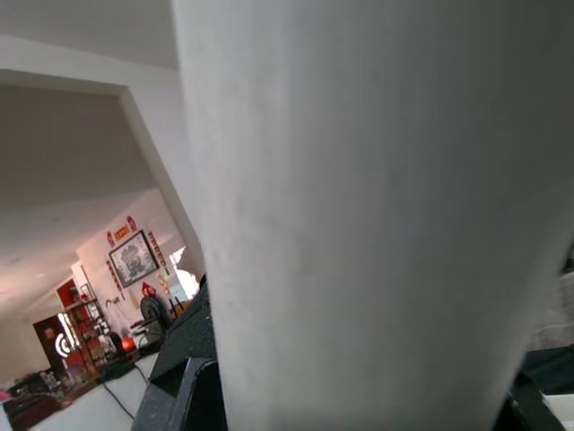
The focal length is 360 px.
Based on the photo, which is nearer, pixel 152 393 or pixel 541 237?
pixel 541 237

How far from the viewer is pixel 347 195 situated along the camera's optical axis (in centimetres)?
3.8

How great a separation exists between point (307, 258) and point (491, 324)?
1.01 inches

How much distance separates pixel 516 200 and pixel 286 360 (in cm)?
3.4

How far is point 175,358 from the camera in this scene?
6.6cm

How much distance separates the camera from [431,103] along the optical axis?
34 mm

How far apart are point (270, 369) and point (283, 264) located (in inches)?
0.69

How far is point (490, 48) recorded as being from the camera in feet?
0.104

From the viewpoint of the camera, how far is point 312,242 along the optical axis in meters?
0.041

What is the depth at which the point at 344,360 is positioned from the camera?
4.6 cm

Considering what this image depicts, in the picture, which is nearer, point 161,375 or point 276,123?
point 276,123

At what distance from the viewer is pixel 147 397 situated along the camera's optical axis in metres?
0.065

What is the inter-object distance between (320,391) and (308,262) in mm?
20

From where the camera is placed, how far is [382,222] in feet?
0.126

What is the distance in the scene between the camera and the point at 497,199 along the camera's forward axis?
0.037 metres

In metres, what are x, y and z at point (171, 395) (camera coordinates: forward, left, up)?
(0.062, 0.020, -0.032)

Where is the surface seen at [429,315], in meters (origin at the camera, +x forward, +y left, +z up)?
(0.043, -0.017, -0.012)

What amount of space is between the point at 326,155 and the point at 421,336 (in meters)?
0.025

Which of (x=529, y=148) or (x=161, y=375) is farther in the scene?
(x=161, y=375)

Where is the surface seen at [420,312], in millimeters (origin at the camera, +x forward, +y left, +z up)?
(42, -16, -12)

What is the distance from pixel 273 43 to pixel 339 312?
0.031m
